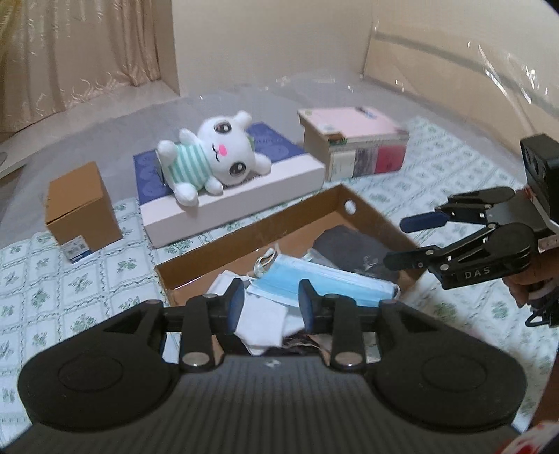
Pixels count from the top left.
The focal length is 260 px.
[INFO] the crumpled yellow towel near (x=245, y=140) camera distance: No crumpled yellow towel in view
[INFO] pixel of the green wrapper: Green wrapper not visible
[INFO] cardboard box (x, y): (x=245, y=234)
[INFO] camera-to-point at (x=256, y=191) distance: 45.8 cm
